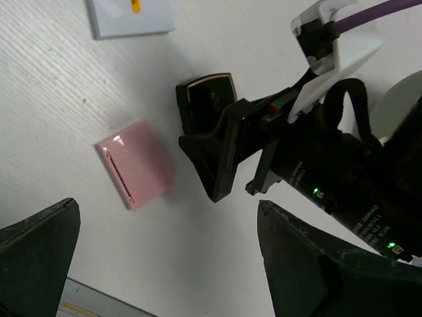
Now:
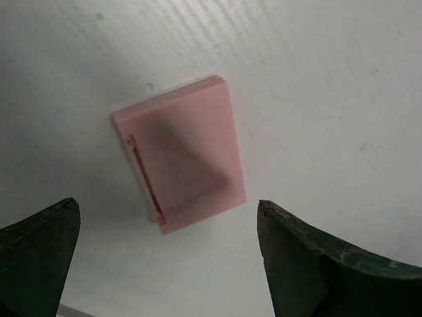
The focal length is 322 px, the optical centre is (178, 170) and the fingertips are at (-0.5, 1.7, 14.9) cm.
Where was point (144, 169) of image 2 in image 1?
[118, 170]
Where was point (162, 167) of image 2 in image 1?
[126, 168]
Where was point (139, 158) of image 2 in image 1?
[114, 165]
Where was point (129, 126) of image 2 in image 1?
[106, 147]
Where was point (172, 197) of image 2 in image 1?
[135, 186]
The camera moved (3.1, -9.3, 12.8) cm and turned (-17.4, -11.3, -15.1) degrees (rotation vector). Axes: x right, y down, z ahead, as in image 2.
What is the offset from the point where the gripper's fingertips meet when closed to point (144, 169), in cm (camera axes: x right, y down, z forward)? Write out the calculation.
In image 1: (118, 170)
Lens distortion: small
With the camera's turn undone = (118, 170) rotated by (17.4, 11.3, 15.1) degrees = (196, 63)
Disparity in y = 63 − 169 = -106 px
Pixels from centre = 63 − 170 = -107 px
Depth = (focal length × move down − pixels from centre × move ahead) ÷ disparity = (322 × (-9.3) − (-107) × 12.8) ÷ (-106) = (-2994.6 − (-1369.6)) ÷ (-106) = -1625 ÷ (-106) = 15.3 cm
Right of the camera = (x − centre x) × depth ÷ focal length = (144 − 178) × 15.3 ÷ 322 = -1.6 cm
Down from the camera = (y − centre y) × depth ÷ focal length = (169 − 170) × 15.3 ÷ 322 = 0.0 cm
From the fingertips = (right, down, depth) − fingertips = (-1.6, 0.0, 15.3) − (-0.5, 1.7, 14.9) = (-1.1, -1.7, 0.4) cm
Between the fingers? no
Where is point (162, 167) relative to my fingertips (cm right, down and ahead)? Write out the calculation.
In image 1: (126, 168)
Lens distortion: small
With the camera's turn undone = (126, 168) rotated by (17.4, 11.3, 15.1) degrees = (204, 63)
Disparity in y = 63 − 167 = -104 px
Pixels from centre = 63 − 170 = -107 px
Depth = (focal length × move down − pixels from centre × move ahead) ÷ disparity = (322 × (-9.3) − (-107) × 12.8) ÷ (-104) = (-2994.6 − (-1369.6)) ÷ (-104) = -1625 ÷ (-104) = 15.6 cm
Right of the camera = (x − centre x) × depth ÷ focal length = (162 − 178) × 15.6 ÷ 322 = -0.8 cm
Down from the camera = (y − centre y) × depth ÷ focal length = (167 − 170) × 15.6 ÷ 322 = -0.1 cm
From the fingertips = (right, down, depth) − fingertips = (-0.8, -0.1, 15.6) − (-0.5, 1.7, 14.9) = (-0.3, -1.8, 0.7) cm
Between the fingers? no
